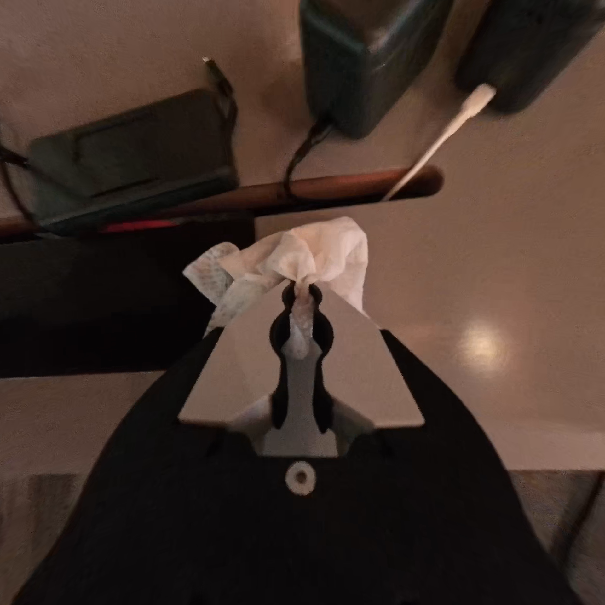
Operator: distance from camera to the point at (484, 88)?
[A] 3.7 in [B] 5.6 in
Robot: B
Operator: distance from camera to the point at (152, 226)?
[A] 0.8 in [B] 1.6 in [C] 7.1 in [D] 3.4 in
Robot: C
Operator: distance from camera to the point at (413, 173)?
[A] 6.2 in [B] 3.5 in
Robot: A
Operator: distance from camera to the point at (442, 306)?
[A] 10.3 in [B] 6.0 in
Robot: B
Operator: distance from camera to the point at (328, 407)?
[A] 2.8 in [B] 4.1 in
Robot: A
